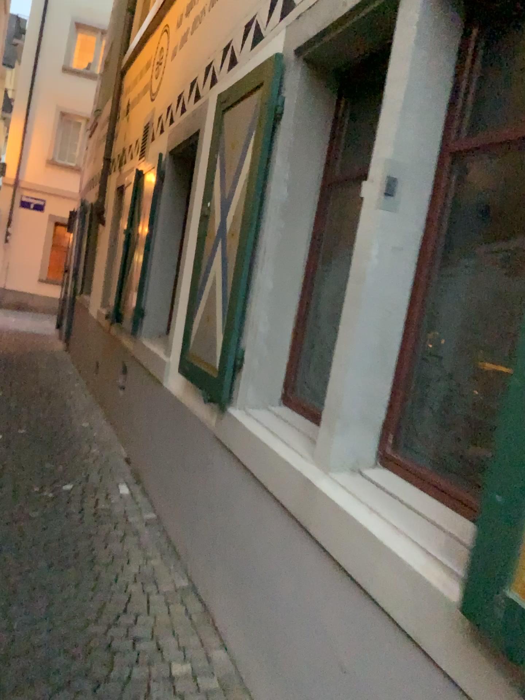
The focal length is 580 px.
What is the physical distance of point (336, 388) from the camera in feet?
5.89

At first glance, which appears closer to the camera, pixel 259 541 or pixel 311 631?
pixel 311 631

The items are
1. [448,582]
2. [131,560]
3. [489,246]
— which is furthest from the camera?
[131,560]

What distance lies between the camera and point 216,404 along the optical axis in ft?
8.85

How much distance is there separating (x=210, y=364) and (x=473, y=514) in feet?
5.42

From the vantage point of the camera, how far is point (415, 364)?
1.84 meters

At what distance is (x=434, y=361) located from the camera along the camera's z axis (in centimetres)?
179

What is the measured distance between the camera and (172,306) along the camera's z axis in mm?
4434

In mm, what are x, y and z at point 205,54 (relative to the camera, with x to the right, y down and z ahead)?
(-399, -2031, 4125)

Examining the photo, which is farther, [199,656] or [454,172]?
[199,656]

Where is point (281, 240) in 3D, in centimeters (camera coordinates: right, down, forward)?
(9, -43, 250)

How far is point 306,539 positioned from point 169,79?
4387 mm

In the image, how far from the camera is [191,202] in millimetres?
3602

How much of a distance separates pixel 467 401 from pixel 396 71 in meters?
0.97

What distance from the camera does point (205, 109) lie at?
11.7 feet

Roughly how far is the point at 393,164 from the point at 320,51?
0.91 metres

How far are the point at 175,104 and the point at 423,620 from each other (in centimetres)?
435

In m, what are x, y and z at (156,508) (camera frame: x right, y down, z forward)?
(-0.63, 1.00, 3.50)

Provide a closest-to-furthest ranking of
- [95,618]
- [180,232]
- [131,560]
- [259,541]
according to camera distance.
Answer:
1. [259,541]
2. [95,618]
3. [131,560]
4. [180,232]

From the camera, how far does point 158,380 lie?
3.94 meters

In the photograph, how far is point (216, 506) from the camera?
2.59 m

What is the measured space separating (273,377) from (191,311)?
2.58ft

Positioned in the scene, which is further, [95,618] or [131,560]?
[131,560]
